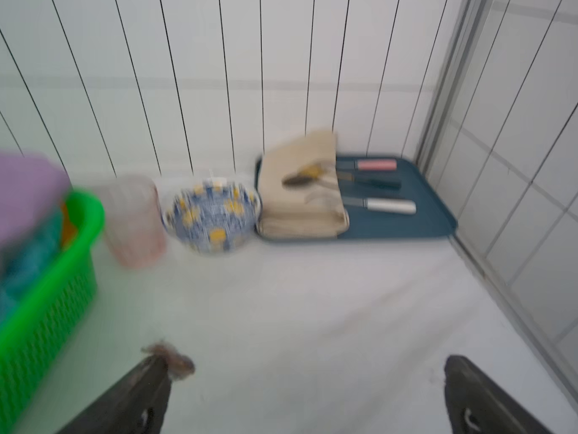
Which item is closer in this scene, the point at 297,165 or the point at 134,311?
the point at 134,311

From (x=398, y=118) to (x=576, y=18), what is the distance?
256 millimetres

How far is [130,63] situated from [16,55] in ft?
0.474

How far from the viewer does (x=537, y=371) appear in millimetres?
279

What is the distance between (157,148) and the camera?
0.515m

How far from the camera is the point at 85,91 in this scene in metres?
0.453

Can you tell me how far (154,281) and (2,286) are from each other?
13.9cm

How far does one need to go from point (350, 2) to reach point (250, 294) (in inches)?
16.21

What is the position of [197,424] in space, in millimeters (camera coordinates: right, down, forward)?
(-76, 162, 249)

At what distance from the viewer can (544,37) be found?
0.345m

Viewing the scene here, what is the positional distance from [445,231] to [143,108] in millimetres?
516

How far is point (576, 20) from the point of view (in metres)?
0.307

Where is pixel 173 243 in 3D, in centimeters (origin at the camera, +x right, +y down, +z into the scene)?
(-16.0, 3.4, 41.1)

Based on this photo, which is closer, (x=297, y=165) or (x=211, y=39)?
(x=211, y=39)

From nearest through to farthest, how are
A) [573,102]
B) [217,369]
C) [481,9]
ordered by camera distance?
1. [217,369]
2. [573,102]
3. [481,9]

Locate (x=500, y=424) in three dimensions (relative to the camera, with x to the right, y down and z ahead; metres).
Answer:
(0.052, 0.047, 0.067)

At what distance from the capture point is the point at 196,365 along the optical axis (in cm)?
28.5

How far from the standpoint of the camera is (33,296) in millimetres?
228

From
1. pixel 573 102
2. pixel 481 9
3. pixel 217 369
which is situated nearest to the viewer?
pixel 217 369

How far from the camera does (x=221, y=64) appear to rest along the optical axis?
17.60 inches

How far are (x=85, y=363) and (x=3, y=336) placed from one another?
0.101 metres

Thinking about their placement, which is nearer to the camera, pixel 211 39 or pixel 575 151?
pixel 575 151

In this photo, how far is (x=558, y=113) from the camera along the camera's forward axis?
0.338 metres
